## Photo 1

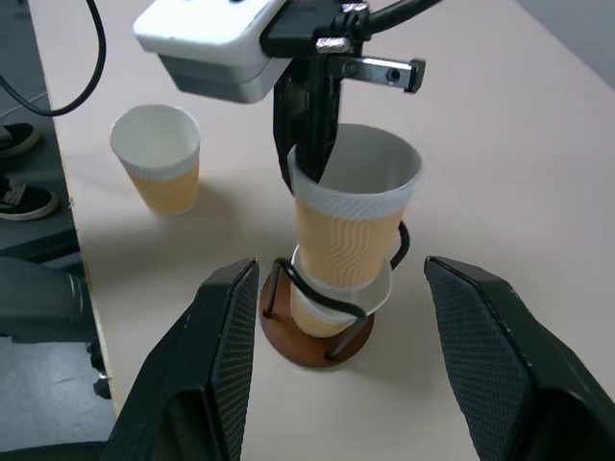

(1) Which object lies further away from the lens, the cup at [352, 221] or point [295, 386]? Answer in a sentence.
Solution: It would be point [295, 386].
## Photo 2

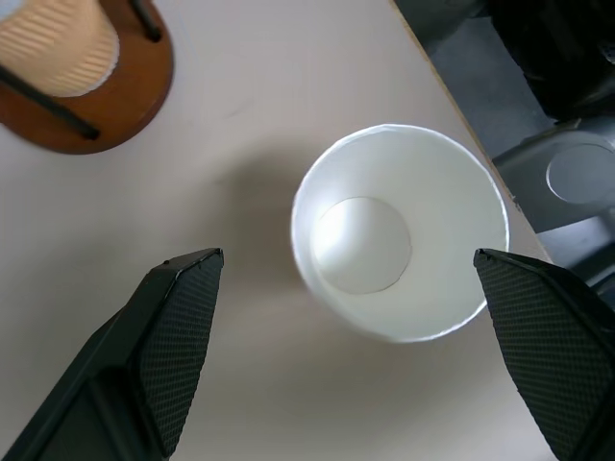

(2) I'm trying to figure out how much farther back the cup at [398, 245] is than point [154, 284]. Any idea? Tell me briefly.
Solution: 148 mm more distance.
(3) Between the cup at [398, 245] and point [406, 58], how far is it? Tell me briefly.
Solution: 120 mm or so.
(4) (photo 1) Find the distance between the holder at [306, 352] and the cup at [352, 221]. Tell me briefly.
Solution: ~173 mm
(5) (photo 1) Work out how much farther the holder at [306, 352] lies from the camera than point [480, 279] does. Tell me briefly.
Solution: 242 mm more distance.
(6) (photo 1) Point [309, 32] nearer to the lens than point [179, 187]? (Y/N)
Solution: Y
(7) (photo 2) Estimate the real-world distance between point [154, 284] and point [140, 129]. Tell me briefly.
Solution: Straight line: 170 mm.
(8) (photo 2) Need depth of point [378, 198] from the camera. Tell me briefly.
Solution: Roughly 218 mm from the viewpoint.
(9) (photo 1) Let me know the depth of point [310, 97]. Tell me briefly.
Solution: Somewhere near 175 mm.
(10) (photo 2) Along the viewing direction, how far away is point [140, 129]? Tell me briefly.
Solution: Looks like 215 mm.
